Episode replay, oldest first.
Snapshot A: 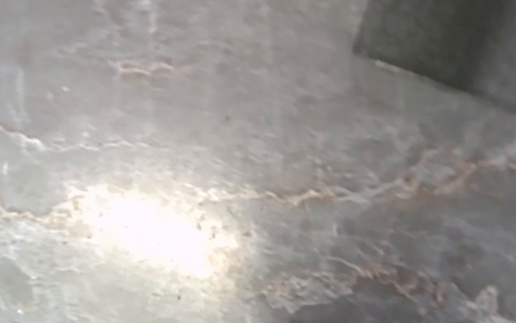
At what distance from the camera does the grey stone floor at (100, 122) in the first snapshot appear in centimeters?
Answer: 10.5 centimetres
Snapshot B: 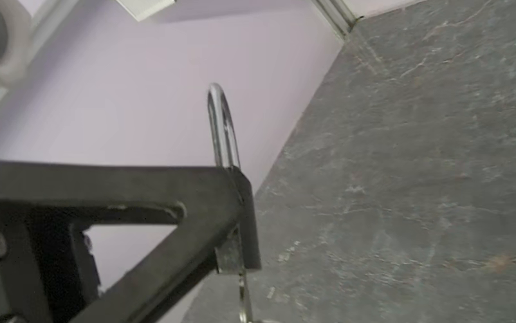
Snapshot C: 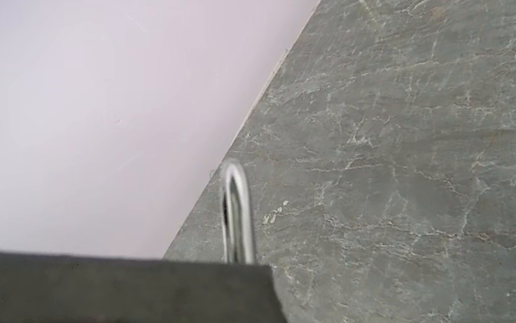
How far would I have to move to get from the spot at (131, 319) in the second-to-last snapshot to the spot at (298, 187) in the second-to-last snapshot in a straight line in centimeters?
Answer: 53.5 centimetres
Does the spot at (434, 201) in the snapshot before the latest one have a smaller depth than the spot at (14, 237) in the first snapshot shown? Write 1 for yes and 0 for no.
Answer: 0
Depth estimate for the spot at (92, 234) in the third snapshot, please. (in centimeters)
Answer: 58.0 centimetres
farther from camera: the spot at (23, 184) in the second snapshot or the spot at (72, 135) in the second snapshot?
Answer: The spot at (72, 135) in the second snapshot
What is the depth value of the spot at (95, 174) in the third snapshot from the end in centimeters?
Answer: 10.8 centimetres
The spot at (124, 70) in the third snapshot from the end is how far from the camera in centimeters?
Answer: 10.1 centimetres
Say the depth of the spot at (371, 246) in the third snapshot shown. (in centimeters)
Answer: 37.4 centimetres
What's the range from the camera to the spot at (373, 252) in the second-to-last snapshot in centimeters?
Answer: 46.2 centimetres
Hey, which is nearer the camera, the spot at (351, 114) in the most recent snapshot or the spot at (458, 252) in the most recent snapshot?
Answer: The spot at (458, 252) in the most recent snapshot
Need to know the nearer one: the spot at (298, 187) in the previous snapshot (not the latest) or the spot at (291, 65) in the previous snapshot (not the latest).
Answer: The spot at (298, 187) in the previous snapshot (not the latest)
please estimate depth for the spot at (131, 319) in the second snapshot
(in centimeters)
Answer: 10.9 centimetres
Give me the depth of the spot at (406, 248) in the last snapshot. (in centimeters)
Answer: 35.0 centimetres
